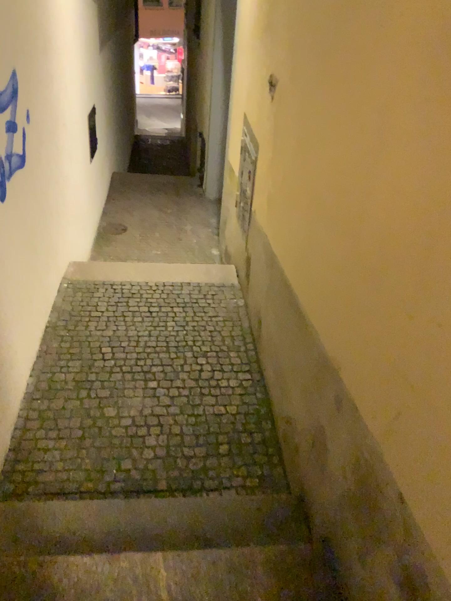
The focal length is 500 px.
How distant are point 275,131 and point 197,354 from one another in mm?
1420

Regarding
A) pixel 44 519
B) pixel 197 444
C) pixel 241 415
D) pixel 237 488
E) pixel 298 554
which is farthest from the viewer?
pixel 241 415

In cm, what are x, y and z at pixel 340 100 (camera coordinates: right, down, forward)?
(39, -65, 168)

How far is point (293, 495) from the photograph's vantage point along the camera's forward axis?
6.90ft

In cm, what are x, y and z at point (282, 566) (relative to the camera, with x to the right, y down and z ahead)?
(19, 90, 165)

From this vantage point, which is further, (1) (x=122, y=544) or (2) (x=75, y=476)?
(2) (x=75, y=476)

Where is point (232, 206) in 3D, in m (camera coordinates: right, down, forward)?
(0.07, -0.76, 4.30)

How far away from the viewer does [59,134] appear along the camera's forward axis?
11.5ft

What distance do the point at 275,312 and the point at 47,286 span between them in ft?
4.89

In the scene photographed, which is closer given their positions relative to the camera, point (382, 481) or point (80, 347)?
point (382, 481)

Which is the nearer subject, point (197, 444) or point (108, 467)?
point (108, 467)

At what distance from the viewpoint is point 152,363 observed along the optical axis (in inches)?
119

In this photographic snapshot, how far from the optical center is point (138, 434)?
2.53 meters

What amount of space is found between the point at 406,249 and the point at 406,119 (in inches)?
12.3

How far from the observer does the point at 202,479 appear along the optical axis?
223cm

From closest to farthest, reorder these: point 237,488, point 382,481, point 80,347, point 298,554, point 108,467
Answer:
point 382,481, point 298,554, point 237,488, point 108,467, point 80,347

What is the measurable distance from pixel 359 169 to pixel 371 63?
29cm

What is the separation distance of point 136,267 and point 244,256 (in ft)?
3.07

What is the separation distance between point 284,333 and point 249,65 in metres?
2.44

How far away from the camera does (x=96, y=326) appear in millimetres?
3330

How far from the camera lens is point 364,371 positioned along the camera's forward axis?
4.80 feet

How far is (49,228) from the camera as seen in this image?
128 inches

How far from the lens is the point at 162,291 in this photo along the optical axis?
3.81m
